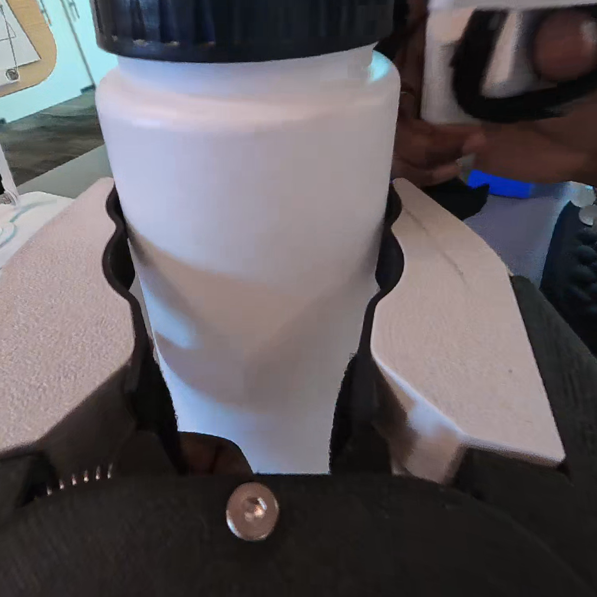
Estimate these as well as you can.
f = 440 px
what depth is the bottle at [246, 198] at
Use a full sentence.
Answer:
In this image, the depth of the bottle at [246, 198] is roughly 81 millimeters.
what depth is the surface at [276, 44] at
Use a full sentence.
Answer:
In this image, the depth of the surface at [276, 44] is roughly 66 millimeters.
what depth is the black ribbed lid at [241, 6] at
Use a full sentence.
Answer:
In this image, the depth of the black ribbed lid at [241, 6] is roughly 62 millimeters.
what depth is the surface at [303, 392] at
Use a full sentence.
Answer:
In this image, the depth of the surface at [303, 392] is roughly 122 millimeters.
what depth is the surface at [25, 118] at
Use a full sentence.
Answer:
In this image, the depth of the surface at [25, 118] is roughly 3970 millimeters.
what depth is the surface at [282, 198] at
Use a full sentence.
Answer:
In this image, the depth of the surface at [282, 198] is roughly 83 millimeters.
